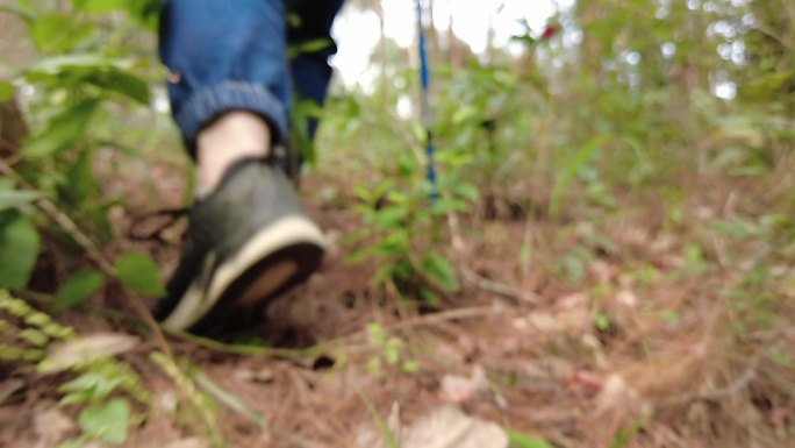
the white shoe sole seen at <241, 265> depth:
30.0 in
the fallen branch seen at <496, 286> behind the rolled jean cuff seen at <229, 102> (depth):
10.2 in
camera-to-point <214, 57> distance:
33.1 in
point-to-point distance the fallen branch seen at <496, 286>–the black hiking shoe seen at <241, 253>:
17.9 in
point <450, 297> depth from viewpoint:
40.9 in
depth at the green leafy plant seen at <387, 352>:
32.0 in
